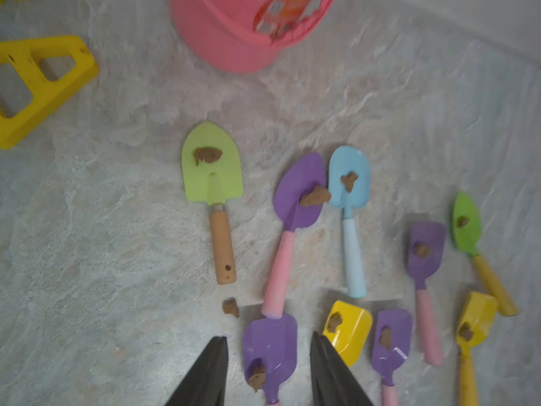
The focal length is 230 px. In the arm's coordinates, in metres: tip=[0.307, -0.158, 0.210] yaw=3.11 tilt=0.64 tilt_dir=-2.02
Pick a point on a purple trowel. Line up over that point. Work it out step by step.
Purple trowel: pixel (269, 348)
Spot straight below the gripper: (224, 275)
Error right in the image ≈ 0.059 m
Error up in the image ≈ -0.088 m
Image right, in the arm's axes = (cos(yaw), sin(yaw)) = (cos(3.11), sin(3.11)) = (-1.000, 0.032)
Image up, in the arm's axes = (-sin(yaw), cos(yaw)) = (-0.032, -1.000)
Move = error right * image right + error up * image up = 0.059 * (-1.000, 0.032) + (-0.088) * (-0.032, -1.000) = (-0.056, 0.090) m
New position = tip + move = (0.307, -0.158) + (-0.056, 0.090) = (0.251, -0.068) m
Length of the move = sqrt((-0.056)^2 + 0.090^2) = 0.106 m
Already lined up (within 0.02 m)? 0.106 >= 0.02, so no
